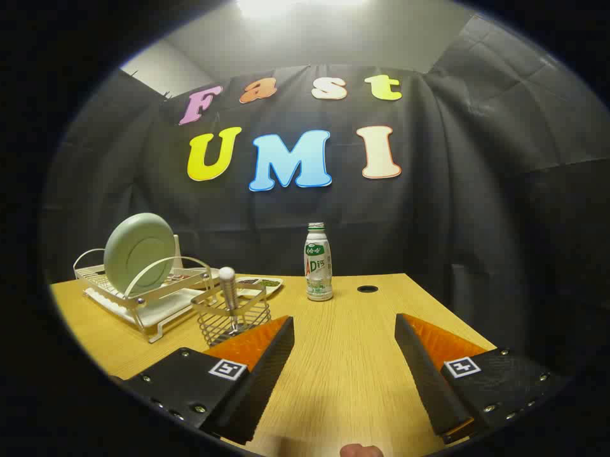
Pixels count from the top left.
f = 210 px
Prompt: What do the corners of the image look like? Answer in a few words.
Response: Dark, with fisheye vignetting

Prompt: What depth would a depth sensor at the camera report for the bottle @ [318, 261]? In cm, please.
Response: Seen from the camera, the bottle @ [318, 261] lies at a depth of 44.5cm.

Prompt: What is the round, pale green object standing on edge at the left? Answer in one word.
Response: Plate

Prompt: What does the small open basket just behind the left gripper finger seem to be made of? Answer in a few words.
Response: Metal wire

